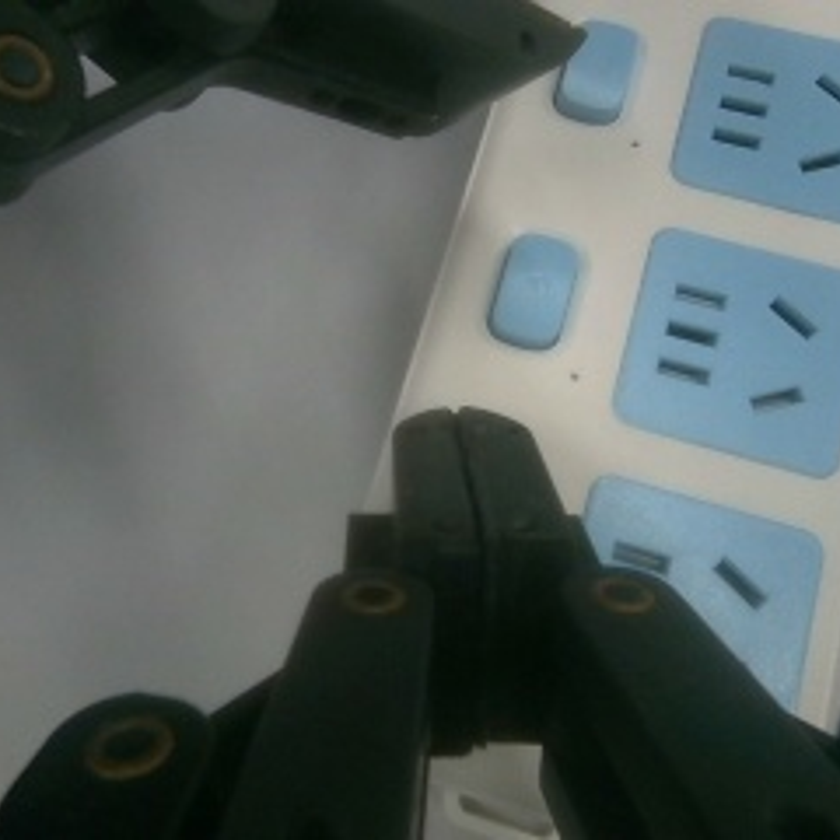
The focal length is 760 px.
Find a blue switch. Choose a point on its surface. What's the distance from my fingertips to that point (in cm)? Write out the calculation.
Where the fingertips would meet: at (447, 464), depth ≈ 11.2 cm
Blue switch: at (540, 271), depth ≈ 11.9 cm
Forward = object depth - fingertip depth = 11.9 - 11.2 = 0.7 cm
Right of the fingertips ≈ 1.5 cm
Down from the fingertips ≈ -3.0 cm
Total distance = sqrt(forward^2 + right^2 + down^2) = sqrt(0.7^2 + 1.5^2 + (-3.0)^2) = 3.4 cm
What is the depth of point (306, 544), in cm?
14.0
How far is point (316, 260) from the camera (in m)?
0.154
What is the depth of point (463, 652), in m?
0.078
